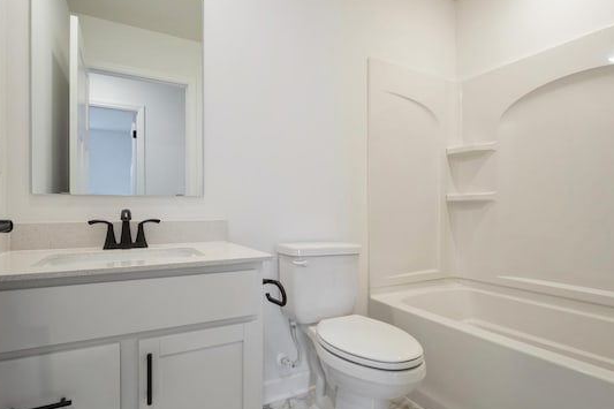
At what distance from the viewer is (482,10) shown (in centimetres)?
236

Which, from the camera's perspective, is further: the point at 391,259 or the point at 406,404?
the point at 391,259

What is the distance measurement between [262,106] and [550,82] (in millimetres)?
1656

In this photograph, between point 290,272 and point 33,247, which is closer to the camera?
point 33,247

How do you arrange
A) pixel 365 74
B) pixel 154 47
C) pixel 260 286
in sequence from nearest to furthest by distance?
pixel 260 286 → pixel 154 47 → pixel 365 74

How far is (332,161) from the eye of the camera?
2.02 metres

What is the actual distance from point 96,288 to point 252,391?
24.3 inches

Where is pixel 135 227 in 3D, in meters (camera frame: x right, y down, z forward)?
(-0.74, 0.10, 1.50)

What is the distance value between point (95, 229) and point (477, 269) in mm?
2253

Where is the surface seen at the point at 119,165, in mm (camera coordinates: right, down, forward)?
(-819, -173, 1522)

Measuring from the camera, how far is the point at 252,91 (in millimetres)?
1782

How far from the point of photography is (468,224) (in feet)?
7.87

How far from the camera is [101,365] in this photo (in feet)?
3.20

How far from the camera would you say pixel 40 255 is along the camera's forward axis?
4.10ft

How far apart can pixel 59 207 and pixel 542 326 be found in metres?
2.50

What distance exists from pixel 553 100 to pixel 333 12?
1383 millimetres

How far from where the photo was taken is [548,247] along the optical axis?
196cm

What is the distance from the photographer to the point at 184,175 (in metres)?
1.65

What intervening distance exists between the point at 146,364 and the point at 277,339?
2.91 feet

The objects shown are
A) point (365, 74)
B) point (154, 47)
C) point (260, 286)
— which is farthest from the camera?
point (365, 74)

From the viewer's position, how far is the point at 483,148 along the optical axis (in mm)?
2244

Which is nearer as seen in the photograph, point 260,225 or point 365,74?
point 260,225

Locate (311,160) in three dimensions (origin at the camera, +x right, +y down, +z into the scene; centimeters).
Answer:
(3, -25, 195)
